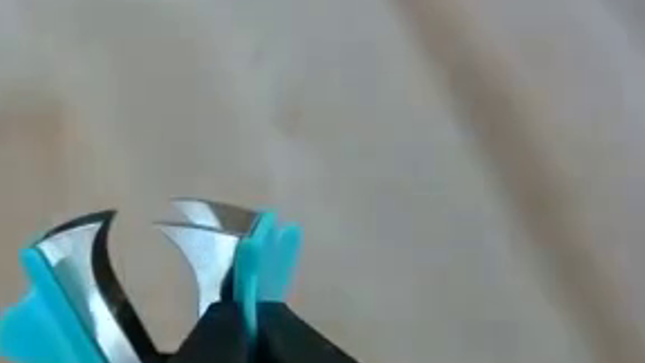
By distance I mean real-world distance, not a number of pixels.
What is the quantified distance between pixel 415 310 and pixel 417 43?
6.4 cm

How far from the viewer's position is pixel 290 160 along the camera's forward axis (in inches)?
7.13

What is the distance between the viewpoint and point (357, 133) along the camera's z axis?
0.181 meters

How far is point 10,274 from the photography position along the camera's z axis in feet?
0.594

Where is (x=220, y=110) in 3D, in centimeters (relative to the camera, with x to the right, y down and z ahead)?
(-2.6, -1.8, 18.5)

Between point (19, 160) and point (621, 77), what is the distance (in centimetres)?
14.8

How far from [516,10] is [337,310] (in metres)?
0.082

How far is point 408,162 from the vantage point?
178mm

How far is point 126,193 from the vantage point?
0.183 m

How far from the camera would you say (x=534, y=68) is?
0.180 meters

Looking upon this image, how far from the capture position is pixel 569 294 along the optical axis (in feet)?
0.556

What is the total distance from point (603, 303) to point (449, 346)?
0.034 m

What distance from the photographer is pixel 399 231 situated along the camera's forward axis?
175 mm

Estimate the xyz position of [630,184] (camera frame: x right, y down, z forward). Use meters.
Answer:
(0.066, 0.001, 0.173)

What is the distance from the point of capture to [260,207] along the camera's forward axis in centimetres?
17.9

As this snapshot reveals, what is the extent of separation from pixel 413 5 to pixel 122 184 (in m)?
0.084

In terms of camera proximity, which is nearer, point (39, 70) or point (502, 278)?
point (502, 278)

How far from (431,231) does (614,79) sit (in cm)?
5.3

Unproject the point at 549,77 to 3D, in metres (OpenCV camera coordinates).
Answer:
(0.051, -0.023, 0.180)
